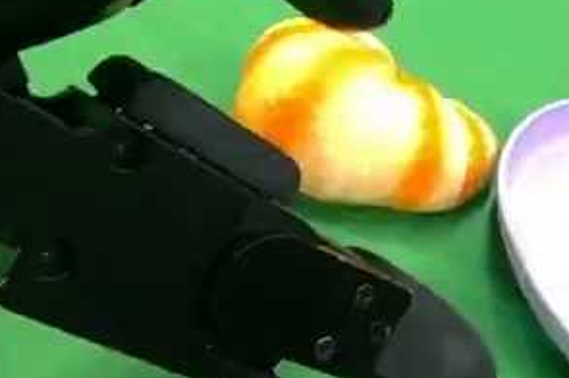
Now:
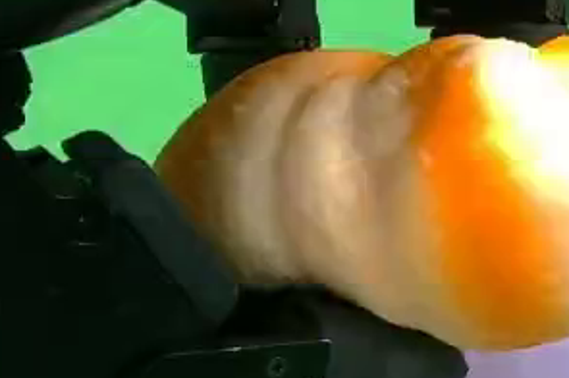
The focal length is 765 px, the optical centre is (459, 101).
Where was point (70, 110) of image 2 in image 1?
[402, 48]
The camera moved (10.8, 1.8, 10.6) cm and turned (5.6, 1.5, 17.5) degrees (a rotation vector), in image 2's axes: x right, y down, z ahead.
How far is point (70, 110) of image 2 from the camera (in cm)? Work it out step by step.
Same point in image 1: (402, 48)
Lens distortion: small
Without the rotation = (402, 48) rotated by (-5.6, -1.5, -17.5) degrees = (380, 144)
Disparity in x = 380 - 70 = 310 px
Pixels from centre = 380 - 459 = -79 px
Depth = (focal length × move right - pixels from centre × move ahead) / disparity = (765 × 10.8 - (-79) × 10.6) / 310 = (8262 - (-837.4)) / 310 = 9099.4 / 310 = 29.4 cm
